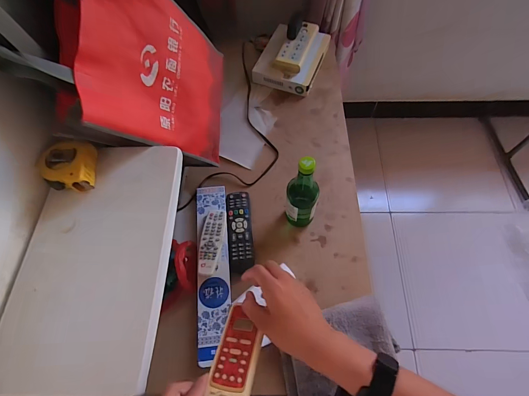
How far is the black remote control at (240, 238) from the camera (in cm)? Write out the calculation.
Opposite edges: (235, 191), (241, 274)
Real size across the line of sight ≈ 18.2 cm
Apparent size = √((241 − 235)² + (274 − 191)²) = 83 px
Focal length ≈ 300 px
Depth = focal length × real size ÷ apparent size = 300 × 18.2 ÷ 83 = 65.8 cm
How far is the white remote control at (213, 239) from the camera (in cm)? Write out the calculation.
Opposite edges: (218, 210), (205, 276)
Real size across the line of sight ≈ 14.2 cm
Apparent size = √((218 − 205)² + (276 − 210)²) = 67 px
Depth = focal length × real size ÷ apparent size = 300 × 14.2 ÷ 67 = 63.6 cm
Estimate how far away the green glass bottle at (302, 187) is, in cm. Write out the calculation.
Opposite edges: (303, 157), (302, 227)
Real size across the line of sight ≈ 13.8 cm
Apparent size = √((303 − 302)² + (227 − 157)²) = 70 px
Depth = focal length × real size ÷ apparent size = 300 × 13.8 ÷ 70 = 59.1 cm
